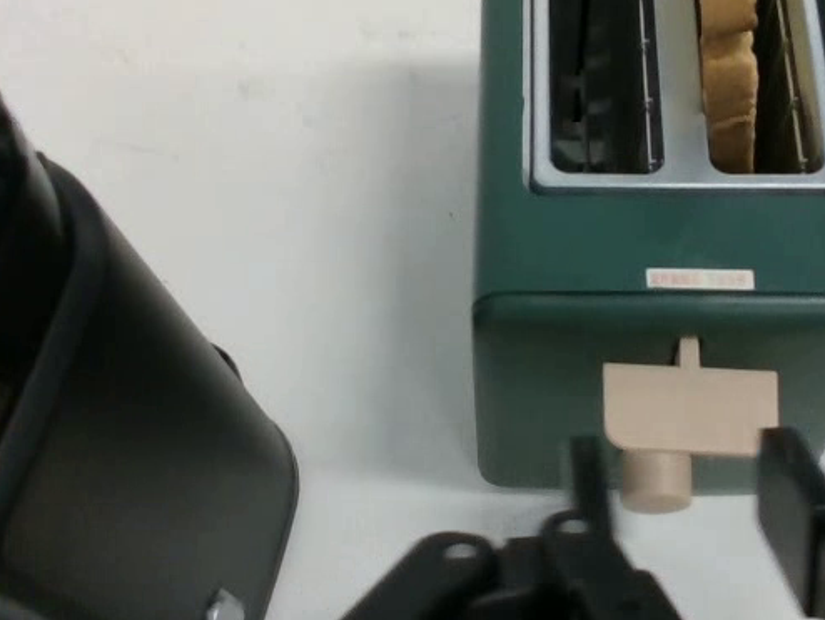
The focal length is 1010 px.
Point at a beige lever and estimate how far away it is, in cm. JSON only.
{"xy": [688, 406], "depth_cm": 28.5}
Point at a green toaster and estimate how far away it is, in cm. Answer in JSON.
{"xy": [682, 253], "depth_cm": 28.6}
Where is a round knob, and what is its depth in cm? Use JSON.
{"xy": [657, 477], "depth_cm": 36.0}
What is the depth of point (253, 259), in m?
0.476
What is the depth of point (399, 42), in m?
0.537
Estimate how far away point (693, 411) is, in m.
0.284
